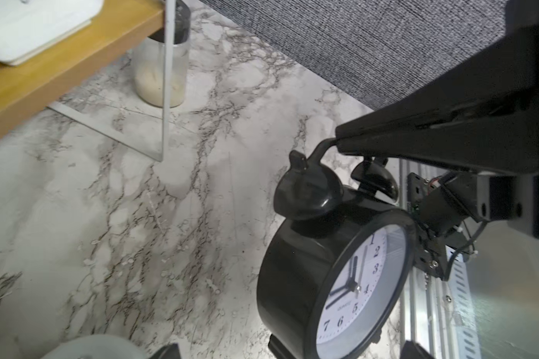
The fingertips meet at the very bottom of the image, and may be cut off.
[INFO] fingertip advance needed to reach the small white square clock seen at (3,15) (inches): 2.7
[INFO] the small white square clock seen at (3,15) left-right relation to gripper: left
